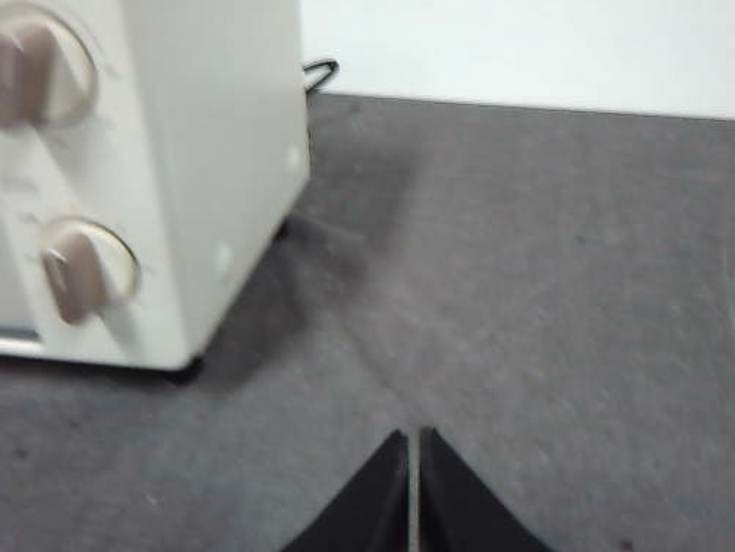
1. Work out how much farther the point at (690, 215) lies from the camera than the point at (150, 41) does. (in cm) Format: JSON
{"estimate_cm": 24.9}
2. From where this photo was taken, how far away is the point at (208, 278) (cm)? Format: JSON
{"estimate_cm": 29.3}
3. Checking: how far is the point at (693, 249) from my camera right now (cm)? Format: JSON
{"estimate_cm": 43.1}
